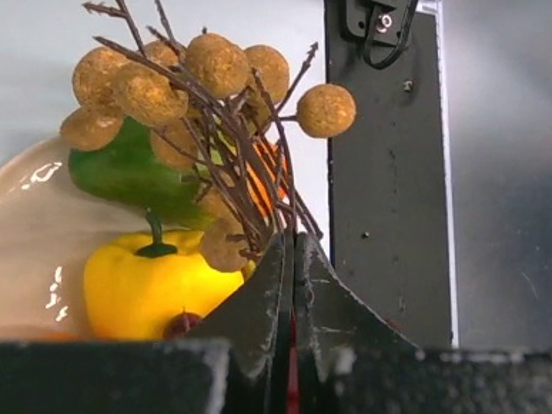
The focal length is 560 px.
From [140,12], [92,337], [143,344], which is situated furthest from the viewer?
[140,12]

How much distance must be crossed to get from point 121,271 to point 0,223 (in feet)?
0.248

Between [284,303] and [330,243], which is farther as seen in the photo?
[330,243]

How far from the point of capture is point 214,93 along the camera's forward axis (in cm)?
16.2

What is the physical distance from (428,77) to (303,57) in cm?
12.9

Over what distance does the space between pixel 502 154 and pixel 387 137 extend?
14.9cm

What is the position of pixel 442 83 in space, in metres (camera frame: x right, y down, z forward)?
(0.147, -0.110, 0.480)

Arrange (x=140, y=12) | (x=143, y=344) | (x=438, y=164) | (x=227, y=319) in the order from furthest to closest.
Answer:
(x=438, y=164) > (x=140, y=12) > (x=227, y=319) > (x=143, y=344)

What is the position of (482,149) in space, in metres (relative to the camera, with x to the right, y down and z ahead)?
(0.190, -0.055, 0.503)

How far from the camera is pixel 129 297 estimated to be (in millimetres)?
257

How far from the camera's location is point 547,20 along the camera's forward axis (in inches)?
22.59

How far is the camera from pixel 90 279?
27.9 cm

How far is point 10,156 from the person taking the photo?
0.298 meters

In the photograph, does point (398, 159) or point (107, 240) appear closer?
point (107, 240)

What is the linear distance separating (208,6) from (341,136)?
0.134 metres

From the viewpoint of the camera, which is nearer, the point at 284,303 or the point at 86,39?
the point at 284,303

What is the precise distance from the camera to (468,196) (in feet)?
1.598

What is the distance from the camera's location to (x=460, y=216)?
1.573 ft

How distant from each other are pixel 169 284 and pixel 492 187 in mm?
355

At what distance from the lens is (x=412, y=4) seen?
40.4cm

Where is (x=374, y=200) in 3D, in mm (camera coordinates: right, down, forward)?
(76, -7, 429)

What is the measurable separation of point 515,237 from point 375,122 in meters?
0.196

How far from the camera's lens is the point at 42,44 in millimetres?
309
